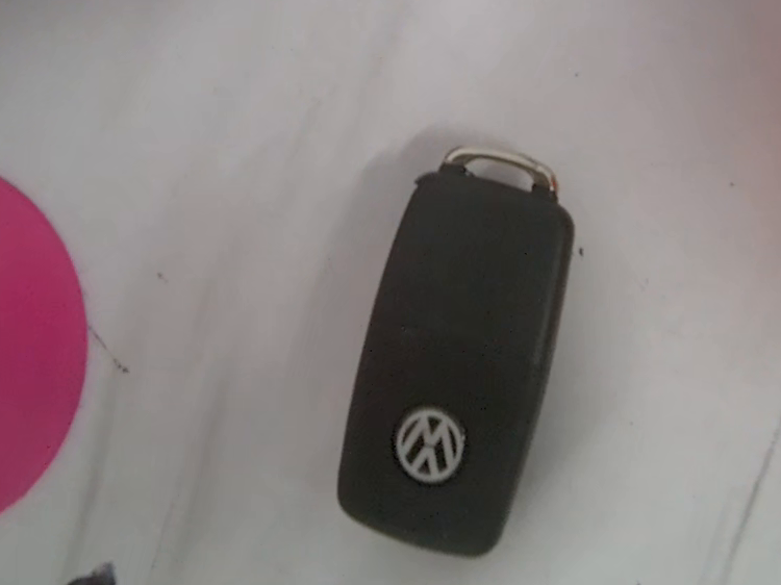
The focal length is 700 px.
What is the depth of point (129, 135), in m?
0.144
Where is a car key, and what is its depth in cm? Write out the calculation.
Location: (457, 357)
Edge pixels: (368, 327), (550, 371)
Size in the image = sqrt((550 - 368)**2 + (371 - 327)**2) = 187 px
True size ~ 3.3 cm
Depth = focal length * true size / size in the image = 700 * 3.3 / 187 = 12.4 cm
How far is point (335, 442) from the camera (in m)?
0.140
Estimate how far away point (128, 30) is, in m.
0.145
